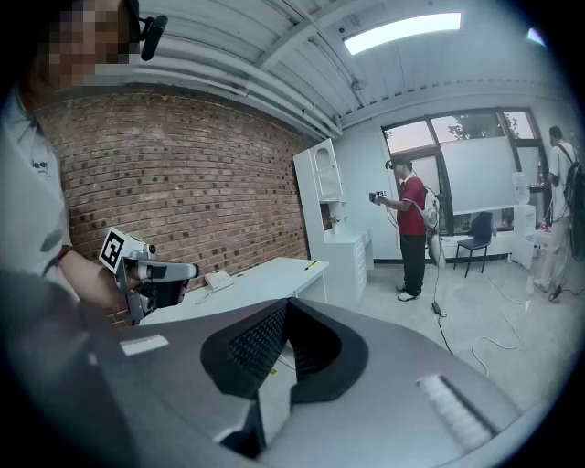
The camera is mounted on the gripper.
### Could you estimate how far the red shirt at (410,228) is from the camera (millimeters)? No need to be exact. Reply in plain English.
The red shirt at (410,228) lies at roughly 1109 mm from the camera.

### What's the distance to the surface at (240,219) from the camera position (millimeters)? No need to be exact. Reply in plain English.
The estimated depth of the surface at (240,219) from the camera is 1181 mm.

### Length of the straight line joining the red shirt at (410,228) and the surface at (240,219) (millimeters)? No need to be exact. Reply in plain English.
Measured in 3D, the distance from the red shirt at (410,228) to the surface at (240,219) is 1626 mm.

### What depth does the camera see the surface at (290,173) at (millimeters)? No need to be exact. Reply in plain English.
The camera is separated from the surface at (290,173) by 1699 mm.

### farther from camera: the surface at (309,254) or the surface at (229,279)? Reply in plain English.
Of the surface at (309,254) and the surface at (229,279), the one sitting further away is the surface at (309,254).

